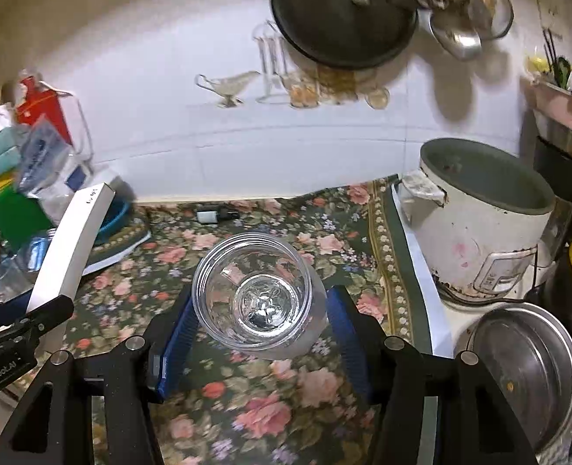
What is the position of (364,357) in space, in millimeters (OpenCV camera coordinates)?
(24, 37, 72)

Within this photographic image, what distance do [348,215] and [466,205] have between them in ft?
0.942

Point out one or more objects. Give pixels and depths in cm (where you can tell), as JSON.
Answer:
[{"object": "small dark dropper bottle", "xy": [217, 215], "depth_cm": 58.0}, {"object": "clear plastic cup", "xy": [258, 292]}]

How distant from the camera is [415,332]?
33.5 centimetres

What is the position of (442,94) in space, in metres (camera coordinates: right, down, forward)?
(0.300, -0.253, 0.391)

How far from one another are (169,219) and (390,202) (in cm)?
51.4

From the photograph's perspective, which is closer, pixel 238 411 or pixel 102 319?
pixel 238 411

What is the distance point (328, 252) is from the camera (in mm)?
488

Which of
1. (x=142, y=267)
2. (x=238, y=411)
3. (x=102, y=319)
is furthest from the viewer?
(x=142, y=267)

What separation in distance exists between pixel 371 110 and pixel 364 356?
1.549 ft

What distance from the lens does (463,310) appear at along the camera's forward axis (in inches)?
13.31

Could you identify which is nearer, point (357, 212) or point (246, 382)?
point (246, 382)

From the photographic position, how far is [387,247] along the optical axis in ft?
1.392

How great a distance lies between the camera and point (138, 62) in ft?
1.374

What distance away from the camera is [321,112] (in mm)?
460

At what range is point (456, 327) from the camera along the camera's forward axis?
315 mm

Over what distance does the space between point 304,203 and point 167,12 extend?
1.642ft

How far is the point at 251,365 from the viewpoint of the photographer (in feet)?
1.071
